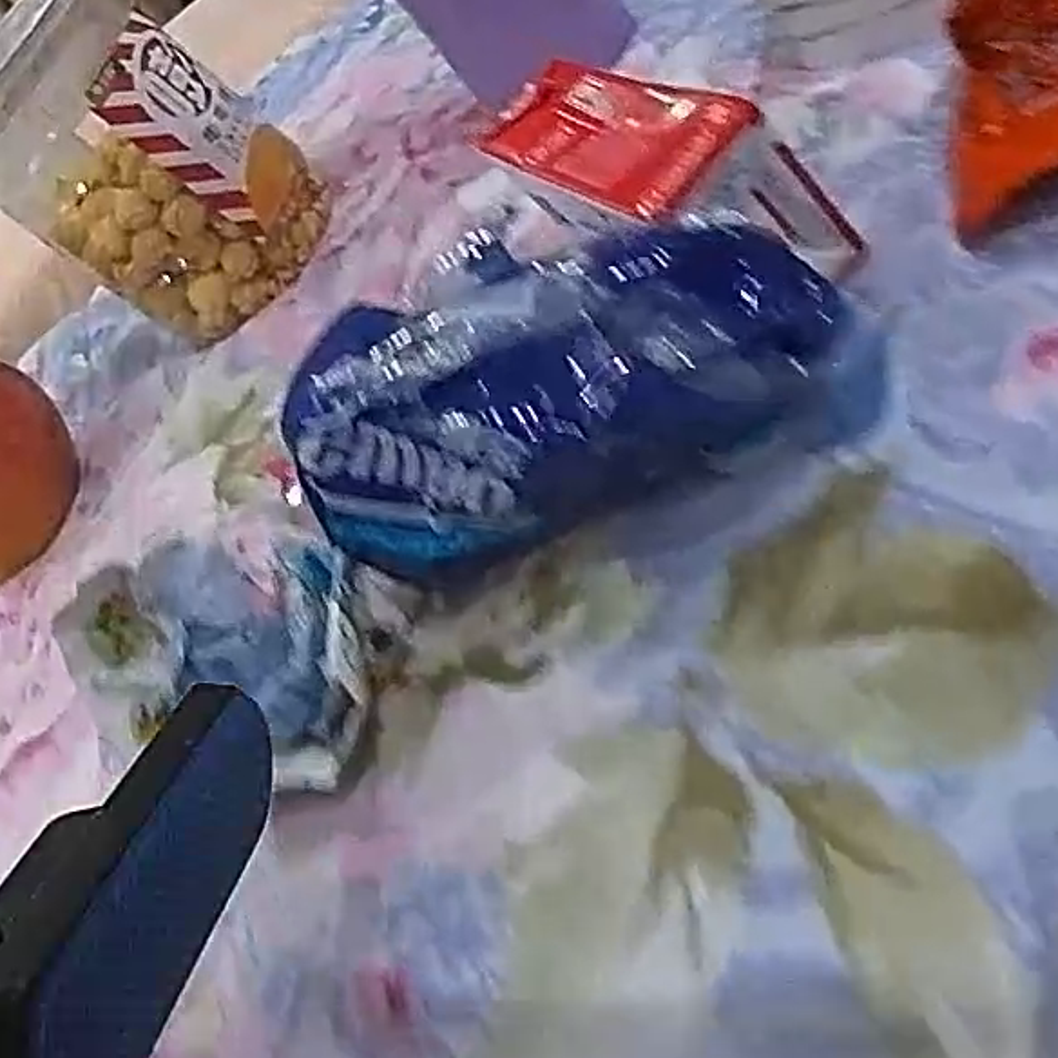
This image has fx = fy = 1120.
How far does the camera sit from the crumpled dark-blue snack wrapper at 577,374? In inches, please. That's 6.9 in.
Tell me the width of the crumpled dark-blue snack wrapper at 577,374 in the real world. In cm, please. Maybe 4.7 cm.
